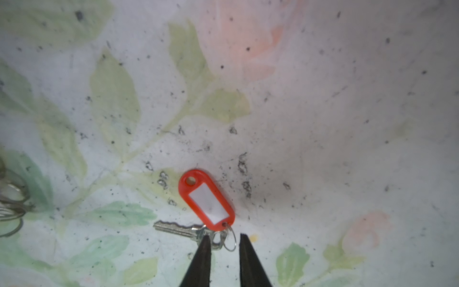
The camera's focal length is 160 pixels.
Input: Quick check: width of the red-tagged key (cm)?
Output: Approximately 2.3 centimetres
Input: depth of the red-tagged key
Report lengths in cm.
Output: Approximately 10.5 centimetres
